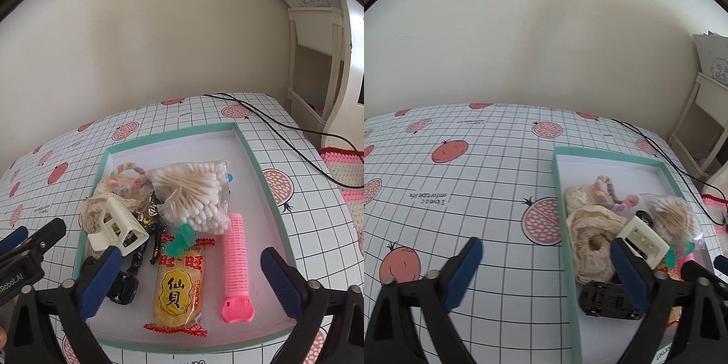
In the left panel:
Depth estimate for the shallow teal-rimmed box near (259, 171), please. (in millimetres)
193 millimetres
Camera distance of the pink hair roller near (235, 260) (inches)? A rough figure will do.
5 inches
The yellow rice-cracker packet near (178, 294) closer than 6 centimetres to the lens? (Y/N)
N
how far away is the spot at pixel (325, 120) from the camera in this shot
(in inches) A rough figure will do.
10 inches
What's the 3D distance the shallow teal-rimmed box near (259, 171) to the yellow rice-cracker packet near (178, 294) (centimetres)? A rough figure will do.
16 centimetres
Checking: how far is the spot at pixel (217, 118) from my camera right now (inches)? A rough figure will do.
13 inches
